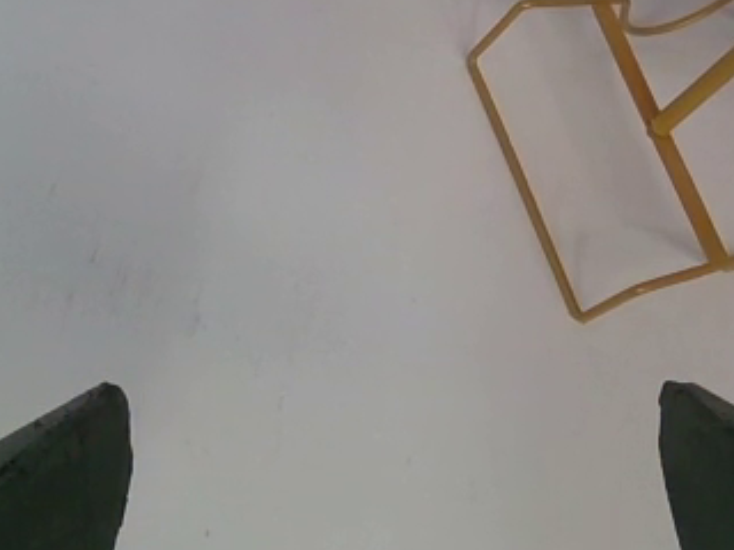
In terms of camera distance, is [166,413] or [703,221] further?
[703,221]

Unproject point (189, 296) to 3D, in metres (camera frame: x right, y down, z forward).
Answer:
(-0.072, 0.009, 0.368)

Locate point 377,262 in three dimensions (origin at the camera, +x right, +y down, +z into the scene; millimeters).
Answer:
(5, -5, 404)

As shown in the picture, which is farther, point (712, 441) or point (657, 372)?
point (657, 372)

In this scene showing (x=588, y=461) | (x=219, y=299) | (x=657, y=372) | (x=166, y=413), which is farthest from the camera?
(x=657, y=372)

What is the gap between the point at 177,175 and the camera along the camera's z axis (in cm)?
38.6

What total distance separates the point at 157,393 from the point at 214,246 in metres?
0.068

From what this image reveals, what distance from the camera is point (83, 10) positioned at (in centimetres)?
39.9

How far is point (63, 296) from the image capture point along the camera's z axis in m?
0.351

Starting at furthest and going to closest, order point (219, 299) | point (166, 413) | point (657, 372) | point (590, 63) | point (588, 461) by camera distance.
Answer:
point (590, 63)
point (657, 372)
point (588, 461)
point (219, 299)
point (166, 413)

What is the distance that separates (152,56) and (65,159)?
6.5 centimetres

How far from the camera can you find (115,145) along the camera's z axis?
0.381 meters

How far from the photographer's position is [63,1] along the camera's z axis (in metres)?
0.397

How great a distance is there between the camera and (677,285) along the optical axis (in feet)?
1.516

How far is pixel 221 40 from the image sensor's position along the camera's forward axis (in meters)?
0.418

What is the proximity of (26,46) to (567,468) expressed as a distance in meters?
0.299

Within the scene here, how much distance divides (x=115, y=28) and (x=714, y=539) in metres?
0.353

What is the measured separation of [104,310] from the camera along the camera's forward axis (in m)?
0.354

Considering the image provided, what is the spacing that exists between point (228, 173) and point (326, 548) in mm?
165

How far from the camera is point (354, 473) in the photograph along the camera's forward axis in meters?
0.365

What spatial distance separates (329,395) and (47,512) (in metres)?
0.261

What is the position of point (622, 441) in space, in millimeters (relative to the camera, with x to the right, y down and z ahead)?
(121, 79, 416)

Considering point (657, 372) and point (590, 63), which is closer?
point (657, 372)
